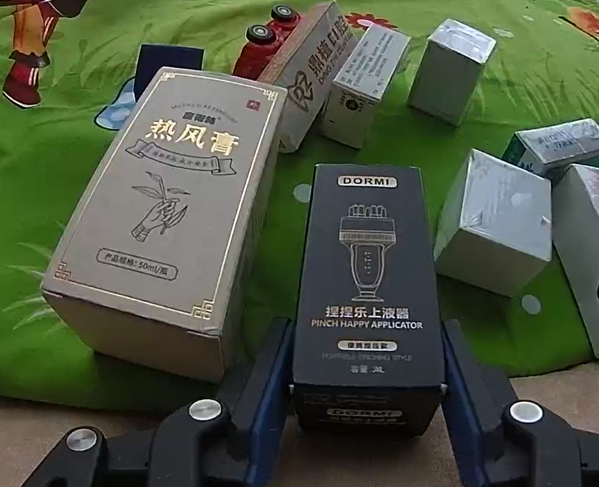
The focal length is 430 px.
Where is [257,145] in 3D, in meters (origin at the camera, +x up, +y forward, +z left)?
(0.031, 0.133, 0.014)

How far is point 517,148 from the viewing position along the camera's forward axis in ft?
0.601

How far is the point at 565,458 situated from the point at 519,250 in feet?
0.324

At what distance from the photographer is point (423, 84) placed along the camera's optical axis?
217 millimetres

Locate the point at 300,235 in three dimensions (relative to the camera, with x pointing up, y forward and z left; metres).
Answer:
(0.003, 0.176, 0.000)

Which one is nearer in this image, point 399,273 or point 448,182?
point 399,273

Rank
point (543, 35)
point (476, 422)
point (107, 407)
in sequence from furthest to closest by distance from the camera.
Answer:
1. point (543, 35)
2. point (107, 407)
3. point (476, 422)

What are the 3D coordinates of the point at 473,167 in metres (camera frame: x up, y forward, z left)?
(0.031, 0.162, -0.070)

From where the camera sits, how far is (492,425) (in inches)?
2.81

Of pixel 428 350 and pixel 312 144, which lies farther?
pixel 312 144

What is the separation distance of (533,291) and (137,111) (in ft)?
0.580

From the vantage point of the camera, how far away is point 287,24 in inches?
8.15

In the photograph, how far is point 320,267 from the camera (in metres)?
0.118

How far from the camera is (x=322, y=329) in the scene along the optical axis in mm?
105

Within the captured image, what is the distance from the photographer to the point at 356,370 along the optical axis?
98 mm

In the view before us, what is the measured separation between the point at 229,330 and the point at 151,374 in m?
0.045

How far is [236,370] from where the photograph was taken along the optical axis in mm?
98

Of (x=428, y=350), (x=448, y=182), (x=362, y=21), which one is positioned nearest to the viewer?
(x=428, y=350)

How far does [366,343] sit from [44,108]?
21.4 centimetres

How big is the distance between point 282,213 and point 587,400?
14.6 cm

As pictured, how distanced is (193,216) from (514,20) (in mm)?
372

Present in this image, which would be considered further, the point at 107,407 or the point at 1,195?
the point at 1,195

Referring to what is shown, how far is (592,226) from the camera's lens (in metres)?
0.157
